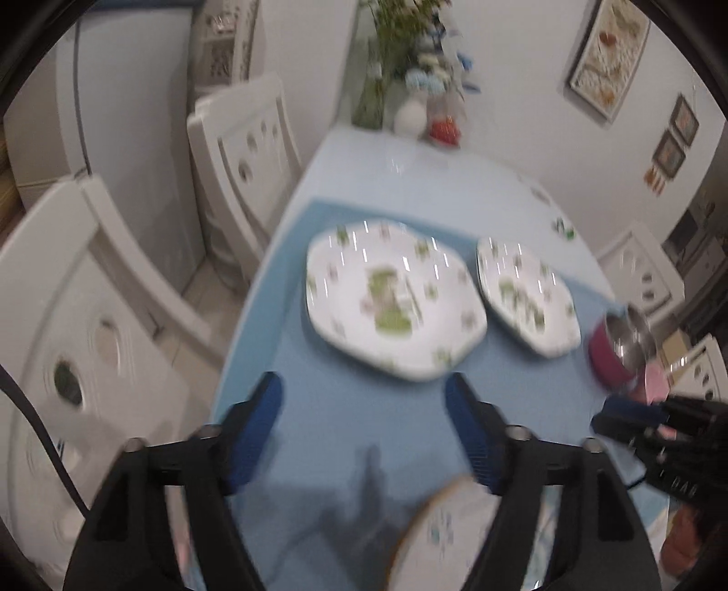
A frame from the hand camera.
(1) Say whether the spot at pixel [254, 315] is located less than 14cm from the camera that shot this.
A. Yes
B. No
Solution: B.
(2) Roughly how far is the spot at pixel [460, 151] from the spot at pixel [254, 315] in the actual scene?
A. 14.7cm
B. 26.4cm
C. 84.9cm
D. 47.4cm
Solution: C.
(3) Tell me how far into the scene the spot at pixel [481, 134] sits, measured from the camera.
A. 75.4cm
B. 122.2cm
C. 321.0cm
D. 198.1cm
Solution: A.
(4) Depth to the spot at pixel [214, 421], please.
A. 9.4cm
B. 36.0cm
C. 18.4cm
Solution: C.
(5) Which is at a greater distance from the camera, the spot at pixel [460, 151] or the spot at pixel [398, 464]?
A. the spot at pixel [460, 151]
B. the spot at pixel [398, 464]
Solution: A.
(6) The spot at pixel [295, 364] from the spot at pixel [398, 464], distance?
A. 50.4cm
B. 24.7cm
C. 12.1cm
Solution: C.
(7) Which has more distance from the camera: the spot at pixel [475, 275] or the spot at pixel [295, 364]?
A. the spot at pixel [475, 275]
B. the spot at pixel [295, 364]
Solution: A.
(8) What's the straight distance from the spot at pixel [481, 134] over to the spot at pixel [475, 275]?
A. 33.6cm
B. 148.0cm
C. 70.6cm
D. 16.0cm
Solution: C.
